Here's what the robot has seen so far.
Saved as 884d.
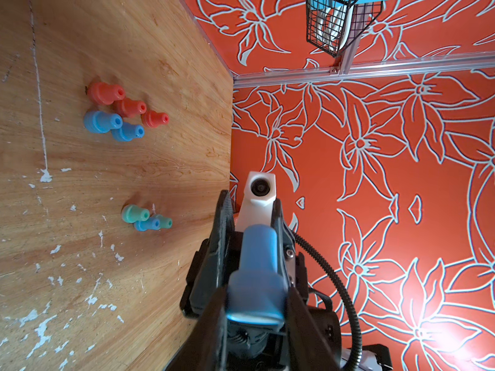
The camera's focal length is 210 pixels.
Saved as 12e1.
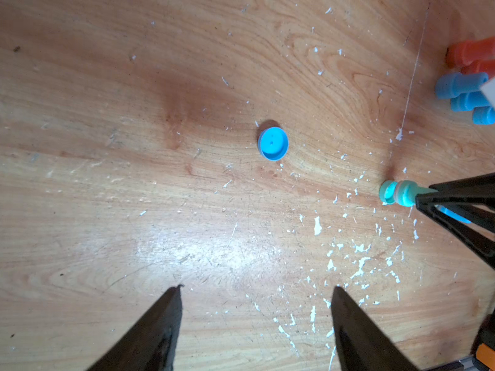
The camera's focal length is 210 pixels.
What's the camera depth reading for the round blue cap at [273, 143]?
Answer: 179 mm
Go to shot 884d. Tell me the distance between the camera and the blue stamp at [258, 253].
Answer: 109 mm
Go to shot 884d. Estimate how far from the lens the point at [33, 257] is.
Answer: 222 mm
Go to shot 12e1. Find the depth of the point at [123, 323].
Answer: 172 mm
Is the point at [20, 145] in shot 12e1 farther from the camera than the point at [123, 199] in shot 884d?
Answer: Nope
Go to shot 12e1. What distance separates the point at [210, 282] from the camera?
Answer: 191 mm
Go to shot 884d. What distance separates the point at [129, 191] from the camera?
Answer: 332 mm
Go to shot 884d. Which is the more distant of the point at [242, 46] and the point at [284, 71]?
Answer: The point at [284, 71]
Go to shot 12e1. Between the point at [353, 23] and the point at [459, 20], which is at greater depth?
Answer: The point at [459, 20]
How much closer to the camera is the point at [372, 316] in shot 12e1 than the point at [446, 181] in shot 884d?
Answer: 322 mm
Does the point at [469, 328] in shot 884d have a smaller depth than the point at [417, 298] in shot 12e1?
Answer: Nope
